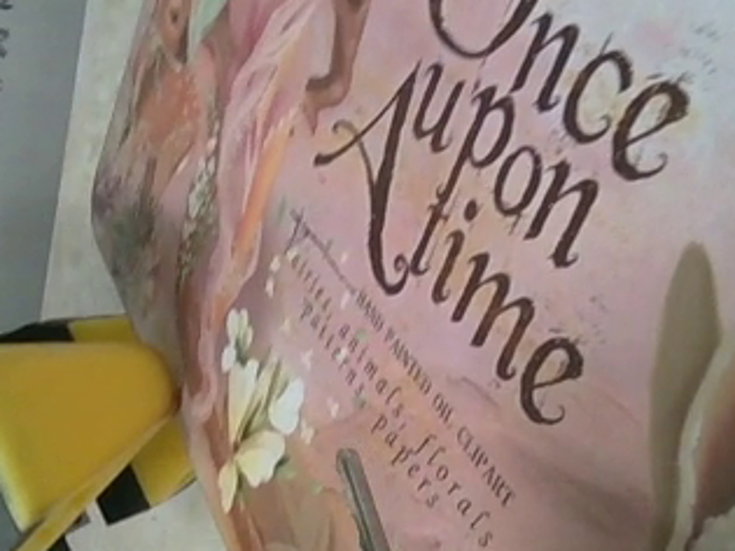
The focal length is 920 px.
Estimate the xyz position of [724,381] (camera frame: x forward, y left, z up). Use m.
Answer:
(0.080, -0.032, -0.009)

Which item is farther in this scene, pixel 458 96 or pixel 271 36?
pixel 271 36

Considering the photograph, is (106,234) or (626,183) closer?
(626,183)

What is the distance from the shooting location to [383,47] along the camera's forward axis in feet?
0.462

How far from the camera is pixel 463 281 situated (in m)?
0.116

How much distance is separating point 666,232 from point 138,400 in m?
0.127

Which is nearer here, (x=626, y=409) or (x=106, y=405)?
(x=626, y=409)

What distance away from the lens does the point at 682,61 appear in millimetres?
91

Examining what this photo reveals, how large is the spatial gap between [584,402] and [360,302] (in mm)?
49

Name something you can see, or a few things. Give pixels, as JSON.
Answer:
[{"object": "small silvery key", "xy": [381, 549]}]

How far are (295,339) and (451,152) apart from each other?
46mm

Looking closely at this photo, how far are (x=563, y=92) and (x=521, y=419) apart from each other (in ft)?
0.123

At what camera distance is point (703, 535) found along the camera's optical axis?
3.14 inches

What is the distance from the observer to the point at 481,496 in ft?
0.352

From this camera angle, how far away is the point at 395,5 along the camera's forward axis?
139mm

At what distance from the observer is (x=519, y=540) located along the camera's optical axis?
100 millimetres

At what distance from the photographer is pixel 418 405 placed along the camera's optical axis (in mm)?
120

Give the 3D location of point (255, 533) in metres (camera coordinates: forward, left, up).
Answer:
(0.156, 0.019, -0.044)
